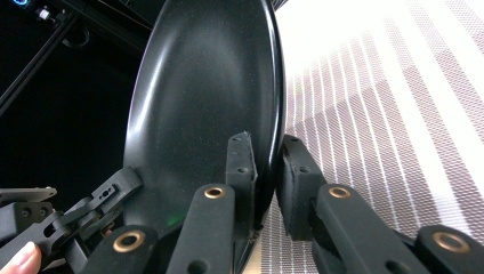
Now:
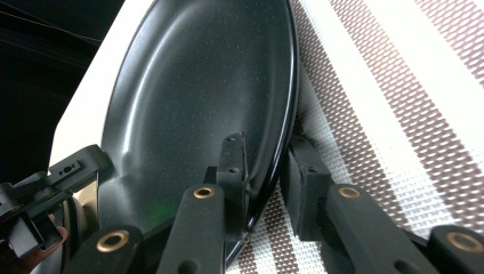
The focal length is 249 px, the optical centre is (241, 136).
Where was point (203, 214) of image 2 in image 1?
on the gripper
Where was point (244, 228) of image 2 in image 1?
on the gripper
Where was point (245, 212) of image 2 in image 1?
on the gripper
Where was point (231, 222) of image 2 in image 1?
on the gripper
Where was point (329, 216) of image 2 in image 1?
on the gripper
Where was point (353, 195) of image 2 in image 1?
on the gripper
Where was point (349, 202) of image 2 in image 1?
on the gripper
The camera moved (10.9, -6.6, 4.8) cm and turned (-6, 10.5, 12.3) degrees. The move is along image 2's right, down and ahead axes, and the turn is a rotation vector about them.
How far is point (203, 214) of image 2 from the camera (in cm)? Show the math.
In image 1: it moves with the camera, so can't triangulate
Depth by eye ≈ 6.0 cm
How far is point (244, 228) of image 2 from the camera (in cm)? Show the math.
In image 1: it moves with the camera, so can't triangulate
Depth by eye ≈ 7.5 cm
